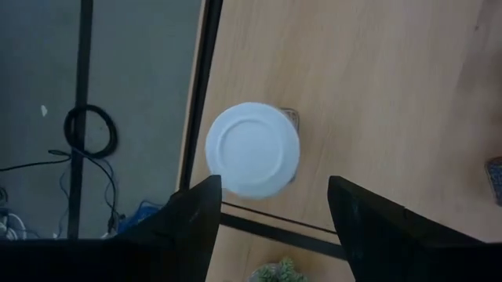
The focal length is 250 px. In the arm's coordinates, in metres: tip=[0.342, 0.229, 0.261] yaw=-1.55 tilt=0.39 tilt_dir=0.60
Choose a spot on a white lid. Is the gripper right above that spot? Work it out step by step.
White lid: pixel (252, 140)
Where the gripper would land: (278, 185)
Gap right in the picture ≈ -0.013 m
Gap up in the picture ≈ 0.020 m
Picture right, in the arm's axes = (cos(yaw), sin(yaw)) = (cos(-1.55), sin(-1.55)) = (0.021, -1.000)
Picture up, in the arm's axes = (-sin(yaw), cos(yaw)) = (1.000, 0.021)
Move = gap right × picture right + gap up × picture up = -0.013 × (0.021, -1.000) + 0.020 × (1.000, 0.021) = (0.020, 0.013) m
New position = tip + move = (0.342, 0.229) + (0.020, 0.013) = (0.362, 0.242) m
Distance to move = √(0.020² + 0.013²) = 0.024 m
Lined up (within 0.02 m)? 0.024 ≥ 0.02, so no
